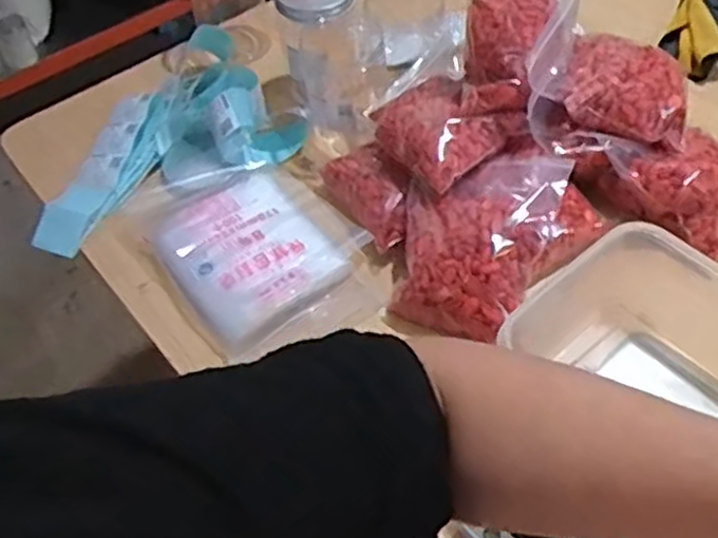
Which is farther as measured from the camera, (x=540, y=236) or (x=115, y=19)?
(x=115, y=19)

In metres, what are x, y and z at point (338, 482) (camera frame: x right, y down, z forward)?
(-0.008, 0.082, 0.290)

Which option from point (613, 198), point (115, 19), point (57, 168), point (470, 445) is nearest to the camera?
point (470, 445)

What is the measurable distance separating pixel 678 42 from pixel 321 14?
0.492 meters

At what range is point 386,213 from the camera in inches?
31.78

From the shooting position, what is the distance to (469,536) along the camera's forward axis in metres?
0.613

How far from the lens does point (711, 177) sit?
766 millimetres

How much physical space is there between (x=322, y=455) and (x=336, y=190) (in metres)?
0.575

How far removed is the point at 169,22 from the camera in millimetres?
2470

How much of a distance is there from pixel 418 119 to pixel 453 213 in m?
0.113

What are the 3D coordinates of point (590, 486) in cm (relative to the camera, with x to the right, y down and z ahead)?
(9.1, 8.6, 29.5)

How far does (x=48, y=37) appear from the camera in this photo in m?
2.276

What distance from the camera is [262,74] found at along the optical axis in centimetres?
108.1

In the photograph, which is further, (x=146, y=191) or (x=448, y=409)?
(x=146, y=191)

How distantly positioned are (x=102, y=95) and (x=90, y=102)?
2.3 cm

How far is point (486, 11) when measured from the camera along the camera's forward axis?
29.02 inches

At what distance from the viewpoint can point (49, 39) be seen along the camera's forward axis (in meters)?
2.303

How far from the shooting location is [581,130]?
0.795m

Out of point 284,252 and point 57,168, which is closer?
point 284,252

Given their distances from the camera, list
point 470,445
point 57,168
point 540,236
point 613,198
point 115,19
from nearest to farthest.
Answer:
point 470,445 < point 540,236 < point 613,198 < point 57,168 < point 115,19

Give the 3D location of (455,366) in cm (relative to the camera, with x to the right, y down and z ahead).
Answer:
(4.5, 4.6, 35.0)

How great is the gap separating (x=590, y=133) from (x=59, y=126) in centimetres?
78.8

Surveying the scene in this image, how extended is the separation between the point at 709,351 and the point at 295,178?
500mm
